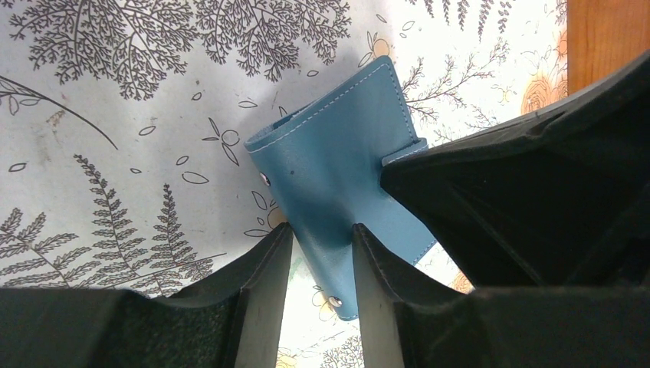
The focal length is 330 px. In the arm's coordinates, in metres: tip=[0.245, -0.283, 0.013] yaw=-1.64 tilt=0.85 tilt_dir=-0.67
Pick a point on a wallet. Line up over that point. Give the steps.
Wallet: at (321, 152)
Where the gripper would land: (321, 228)
Error right in the picture: about -0.005 m
Error up in the picture: about 0.036 m
Picture right, in the arm's axes = (cos(yaw), sin(yaw)) = (cos(-1.64), sin(-1.64)) = (-0.069, -0.998)
Picture up, in the arm's axes = (-sin(yaw), cos(yaw)) = (0.998, -0.069)
Move = error right * picture right + error up * picture up = -0.005 * (-0.069, -0.998) + 0.036 * (0.998, -0.069) = (0.036, 0.003) m
Target = tip + move = (0.245, -0.283) + (0.036, 0.003) = (0.281, -0.280) m
Distance to move = sqrt(0.036^2 + 0.003^2) = 0.036 m
Already lined up (within 0.02 m)? 0.036 >= 0.02, so no
